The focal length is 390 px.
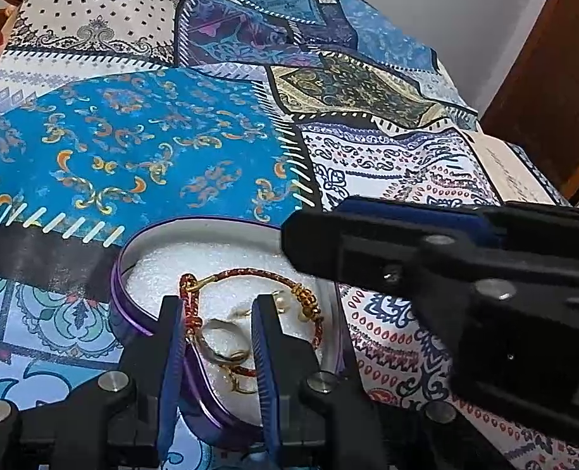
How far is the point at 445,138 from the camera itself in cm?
32.0

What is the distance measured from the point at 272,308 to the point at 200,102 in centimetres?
24.5

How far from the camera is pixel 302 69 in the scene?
1.398 feet

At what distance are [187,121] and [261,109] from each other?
0.083 metres

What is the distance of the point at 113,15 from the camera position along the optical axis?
0.388 metres

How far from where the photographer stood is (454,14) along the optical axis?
1574 millimetres

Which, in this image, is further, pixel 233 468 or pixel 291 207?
pixel 291 207

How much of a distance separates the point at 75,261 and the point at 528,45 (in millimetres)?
2362

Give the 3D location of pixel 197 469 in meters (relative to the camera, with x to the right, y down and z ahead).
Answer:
(-0.031, 0.091, 0.127)

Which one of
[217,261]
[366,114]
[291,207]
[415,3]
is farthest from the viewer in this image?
[415,3]

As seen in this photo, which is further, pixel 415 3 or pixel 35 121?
pixel 415 3

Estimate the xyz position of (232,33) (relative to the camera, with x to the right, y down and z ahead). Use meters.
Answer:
(-0.078, -0.305, 0.531)

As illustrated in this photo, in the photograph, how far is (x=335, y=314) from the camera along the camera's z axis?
0.172 metres

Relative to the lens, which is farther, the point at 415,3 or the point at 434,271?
the point at 415,3

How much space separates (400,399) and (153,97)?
0.261 meters

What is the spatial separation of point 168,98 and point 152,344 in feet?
0.813

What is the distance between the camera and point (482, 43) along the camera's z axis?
5.776ft

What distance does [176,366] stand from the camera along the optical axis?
90 mm

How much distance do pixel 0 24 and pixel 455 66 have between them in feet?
6.755

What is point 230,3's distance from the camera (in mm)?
526

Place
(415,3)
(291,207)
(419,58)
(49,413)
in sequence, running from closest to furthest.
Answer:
(49,413) → (291,207) → (419,58) → (415,3)

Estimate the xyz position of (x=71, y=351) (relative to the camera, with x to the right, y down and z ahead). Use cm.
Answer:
(-8.8, 5.0, 13.7)

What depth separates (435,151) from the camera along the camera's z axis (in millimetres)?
308
